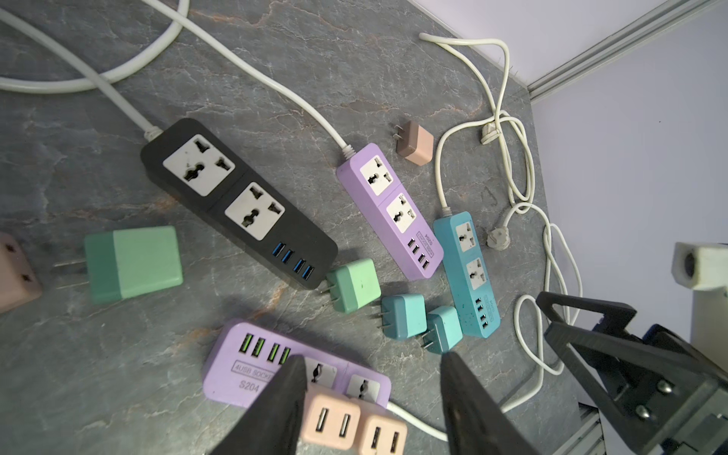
Q: Poking the green plug at x=132, y=258 so it drifts toward the teal plug at x=403, y=308: right or left side, as the camera sees it?
Options: left | right
A: left
Q: If the green plug at x=132, y=258 and the teal plug at x=403, y=308 were towed in a line straight toward the camera, would the green plug at x=132, y=258 be in front?
Options: no | yes
A: yes
Q: If someone looked at this image through the back of the sheet, on which side of the purple plastic power strip at x=413, y=247 would they see the green plug at x=132, y=258, left or right?
Options: left | right
A: right
